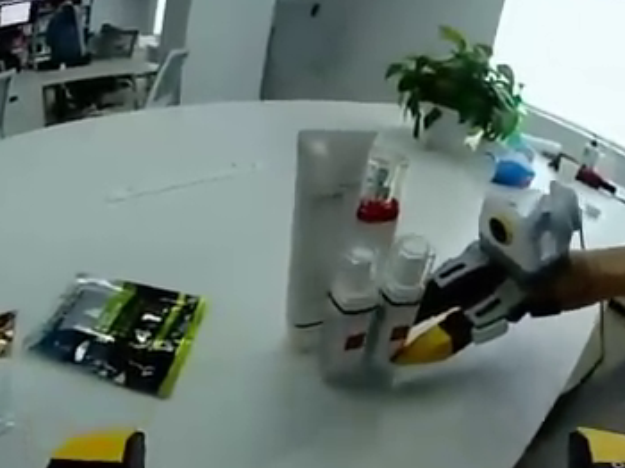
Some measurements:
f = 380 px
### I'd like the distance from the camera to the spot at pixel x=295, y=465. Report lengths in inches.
8.6 inches

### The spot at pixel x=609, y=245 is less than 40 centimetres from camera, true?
No

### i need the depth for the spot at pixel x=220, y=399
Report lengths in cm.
26.0 centimetres

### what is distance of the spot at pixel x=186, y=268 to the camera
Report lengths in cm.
39.5 centimetres

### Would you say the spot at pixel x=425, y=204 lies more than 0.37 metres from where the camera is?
Yes

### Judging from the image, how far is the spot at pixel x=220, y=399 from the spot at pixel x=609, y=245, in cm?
83.5 centimetres

